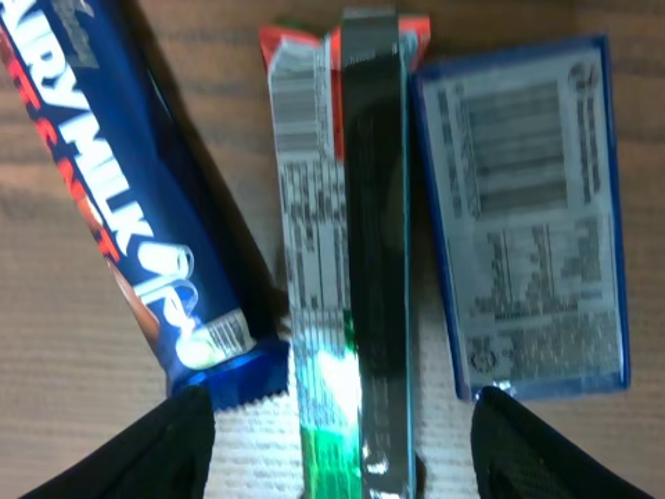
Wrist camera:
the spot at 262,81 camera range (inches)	4.6
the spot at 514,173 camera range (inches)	3.6
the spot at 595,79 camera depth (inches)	3.4
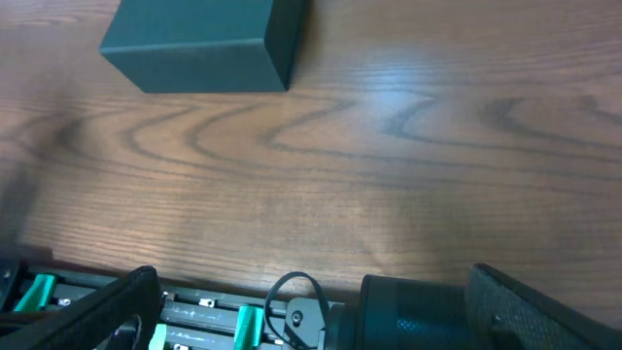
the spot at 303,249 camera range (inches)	11.7
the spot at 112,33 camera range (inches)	13.9
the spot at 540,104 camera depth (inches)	11.6
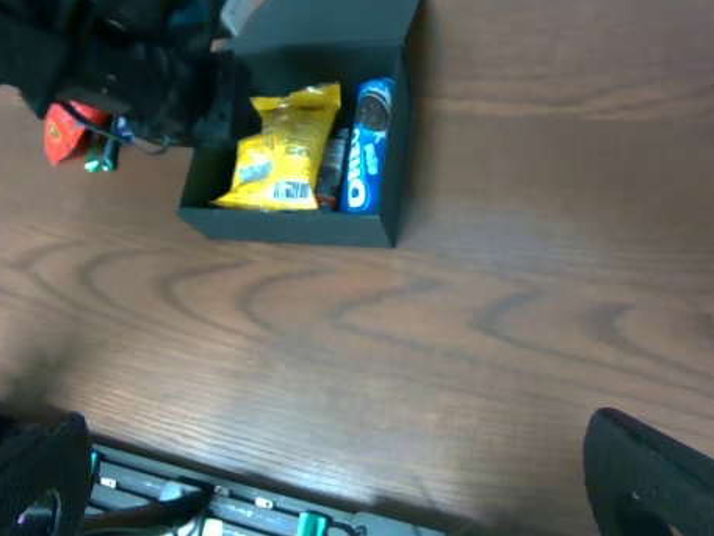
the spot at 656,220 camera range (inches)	17.9
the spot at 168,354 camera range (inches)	20.2
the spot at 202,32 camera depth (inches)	14.2
